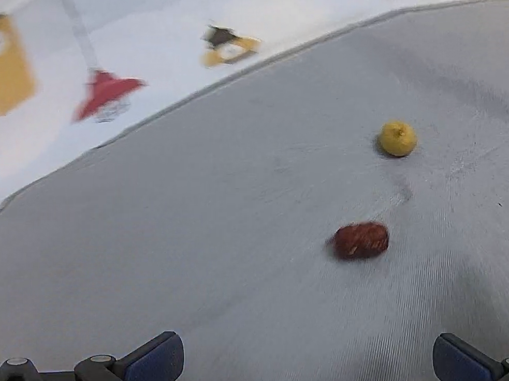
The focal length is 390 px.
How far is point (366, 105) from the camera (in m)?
0.296
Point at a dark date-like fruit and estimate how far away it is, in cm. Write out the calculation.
Pixel: (361, 240)
Endpoints: (333, 243), (388, 237)
Size in pixels = √((388 − 333)² + (243 − 237)²) = 55 px
Real size ≈ 3.2 cm
Depth = focal length × real size ÷ size in pixels = 390 × 3.2 ÷ 55 = 22.7 cm
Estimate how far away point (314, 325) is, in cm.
20.1
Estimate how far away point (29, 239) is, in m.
0.257
